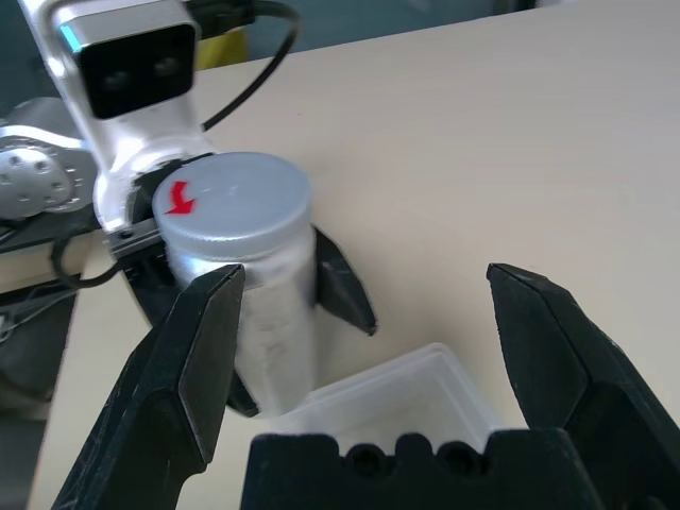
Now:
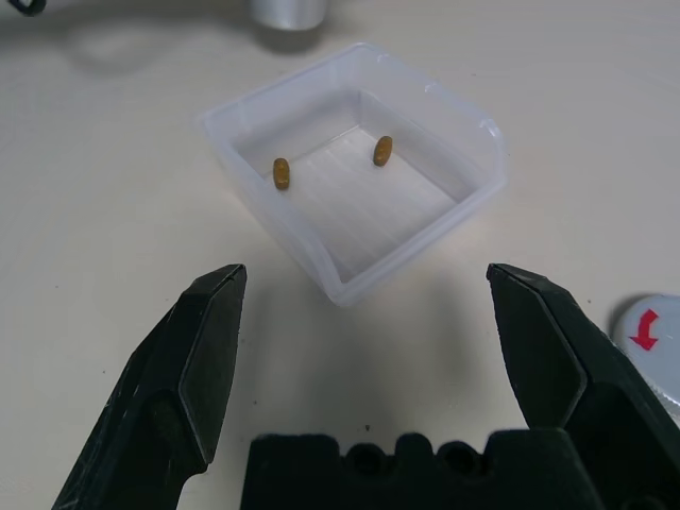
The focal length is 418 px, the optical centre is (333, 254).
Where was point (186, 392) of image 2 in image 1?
on the gripper
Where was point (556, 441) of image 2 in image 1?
on the gripper
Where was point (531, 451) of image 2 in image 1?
on the gripper
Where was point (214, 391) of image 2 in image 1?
on the gripper
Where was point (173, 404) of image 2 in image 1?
on the gripper
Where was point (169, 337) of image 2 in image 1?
on the gripper
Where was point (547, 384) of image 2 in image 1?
on the gripper
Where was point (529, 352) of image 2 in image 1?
on the gripper
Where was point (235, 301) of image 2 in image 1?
on the gripper
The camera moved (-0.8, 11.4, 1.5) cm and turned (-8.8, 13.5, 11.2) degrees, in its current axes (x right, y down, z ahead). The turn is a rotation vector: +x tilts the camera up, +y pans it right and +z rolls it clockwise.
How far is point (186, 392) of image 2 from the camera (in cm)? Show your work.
In image 1: it moves with the camera, so can't triangulate
Depth by eye ≈ 7.0 cm
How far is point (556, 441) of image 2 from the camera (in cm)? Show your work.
In image 1: it moves with the camera, so can't triangulate
Depth by eye ≈ 5.9 cm
